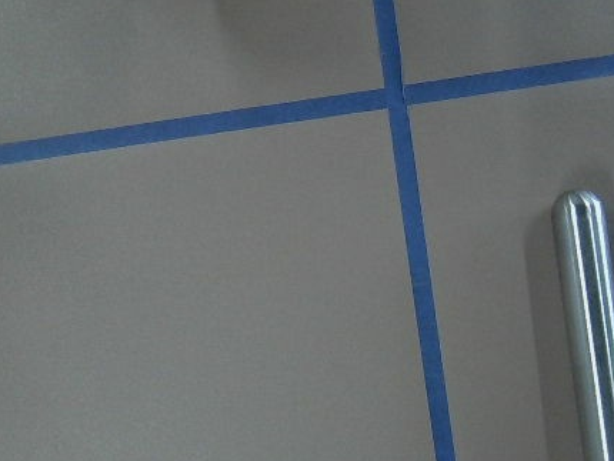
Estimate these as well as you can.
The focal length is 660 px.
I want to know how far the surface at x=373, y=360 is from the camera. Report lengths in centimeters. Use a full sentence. In camera coordinates, the surface at x=373, y=360 has a depth of 33.1 cm.
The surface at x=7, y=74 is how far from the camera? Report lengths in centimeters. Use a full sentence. Looking through the camera, the surface at x=7, y=74 is about 34.3 cm away.
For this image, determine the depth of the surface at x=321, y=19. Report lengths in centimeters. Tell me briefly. The scene depth at the surface at x=321, y=19 is 32.9 cm.
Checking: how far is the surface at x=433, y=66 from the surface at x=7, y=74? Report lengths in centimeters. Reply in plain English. Straight-line distance, the surface at x=433, y=66 to the surface at x=7, y=74: 20.9 cm.
